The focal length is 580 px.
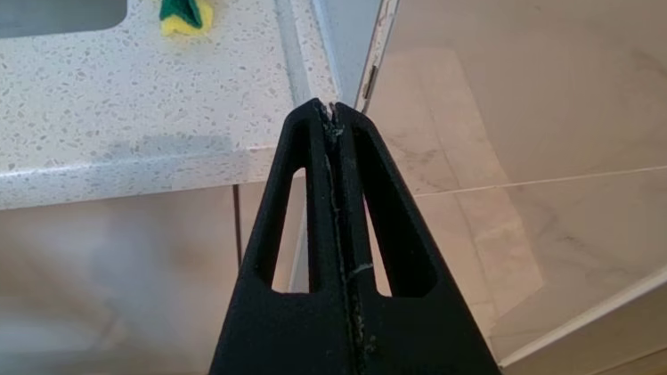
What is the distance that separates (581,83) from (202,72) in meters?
0.201

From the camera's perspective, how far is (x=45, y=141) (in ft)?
0.982

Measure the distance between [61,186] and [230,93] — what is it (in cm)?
10.8

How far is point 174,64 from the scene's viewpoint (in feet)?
1.086

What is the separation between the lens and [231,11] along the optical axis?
35.4 cm

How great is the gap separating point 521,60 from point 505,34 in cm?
2.0

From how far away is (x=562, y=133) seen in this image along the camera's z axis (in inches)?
11.23

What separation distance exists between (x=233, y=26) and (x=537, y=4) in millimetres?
200

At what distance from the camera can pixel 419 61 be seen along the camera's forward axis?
0.227 meters

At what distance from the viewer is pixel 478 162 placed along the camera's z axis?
1.003 ft

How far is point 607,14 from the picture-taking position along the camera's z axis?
0.212 meters

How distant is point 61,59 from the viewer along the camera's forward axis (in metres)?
0.324

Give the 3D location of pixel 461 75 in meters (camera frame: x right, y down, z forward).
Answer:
(0.051, -0.046, 0.236)

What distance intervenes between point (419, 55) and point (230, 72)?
5.75 inches

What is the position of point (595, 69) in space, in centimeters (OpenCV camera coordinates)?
(10.6, -4.9, 24.2)

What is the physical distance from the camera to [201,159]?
1.017 feet

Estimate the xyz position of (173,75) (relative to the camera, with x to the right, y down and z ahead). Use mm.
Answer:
(-95, -66, 328)

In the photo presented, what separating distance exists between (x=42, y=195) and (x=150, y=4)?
13.7 centimetres
